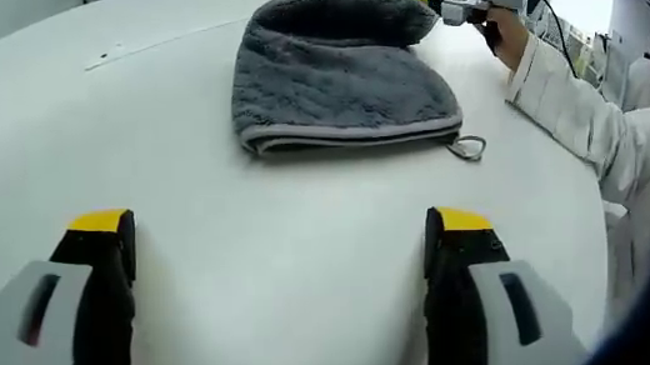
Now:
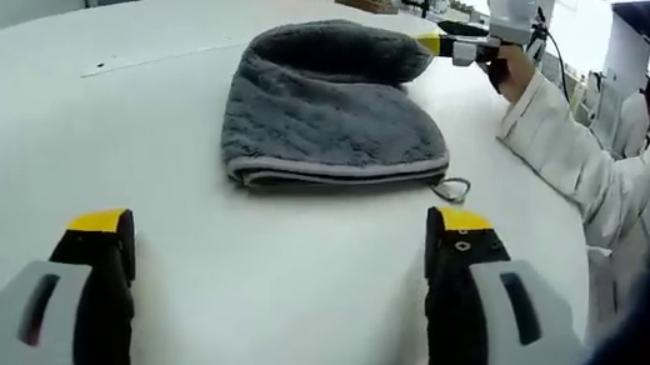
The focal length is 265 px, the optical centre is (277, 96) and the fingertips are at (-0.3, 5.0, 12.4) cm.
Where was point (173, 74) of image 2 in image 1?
[177, 55]
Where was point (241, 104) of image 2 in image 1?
[249, 75]
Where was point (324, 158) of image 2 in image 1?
[337, 120]
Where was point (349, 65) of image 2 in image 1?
[353, 29]
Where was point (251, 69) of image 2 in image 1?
[256, 40]
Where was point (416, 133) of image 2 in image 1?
[427, 91]
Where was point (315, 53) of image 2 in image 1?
[318, 19]
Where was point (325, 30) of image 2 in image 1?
out of view
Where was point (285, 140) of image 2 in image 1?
[296, 106]
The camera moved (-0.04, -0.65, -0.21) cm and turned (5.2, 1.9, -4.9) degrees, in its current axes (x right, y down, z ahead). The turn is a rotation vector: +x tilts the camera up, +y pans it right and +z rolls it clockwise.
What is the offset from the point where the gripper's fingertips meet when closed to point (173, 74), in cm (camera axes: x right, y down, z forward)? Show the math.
Same point in image 1: (177, 55)
Lens distortion: small
Without the rotation = (177, 55) rotated by (-5.2, -1.9, 4.9) degrees = (171, 70)
Disparity in y = 70 - 74 = -4 px, too small to triangulate
Estimated depth ≈ 30.7 cm
Right of the camera ≈ -12.8 cm
Down from the camera ≈ -2.8 cm
Offset = (right, down, depth) - fingertips = (-12.8, -2.8, 30.7) - (-0.3, 5.0, 12.4) = (-12.5, -7.8, 18.3) cm
Would the fingertips close on that exact spot? no
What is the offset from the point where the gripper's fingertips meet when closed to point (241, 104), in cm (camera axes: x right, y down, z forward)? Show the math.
Same point in image 1: (249, 75)
Lens distortion: small
Without the rotation = (249, 75) rotated by (-5.2, -1.9, 4.9) degrees = (241, 96)
Disparity in y = 96 - 104 = -8 px, too small to triangulate
Estimated depth ≈ 21.4 cm
Right of the camera = (x - centre x) · depth / focal length = (241 - 277) · 21.4 / 265 = -2.9 cm
Down from the camera = (y - centre y) · depth / focal length = (104 - 96) · 21.4 / 265 = 0.6 cm
Offset = (right, down, depth) - fingertips = (-2.9, 0.6, 21.4) - (-0.3, 5.0, 12.4) = (-2.6, -4.4, 9.0) cm
Would the fingertips close on that exact spot? no
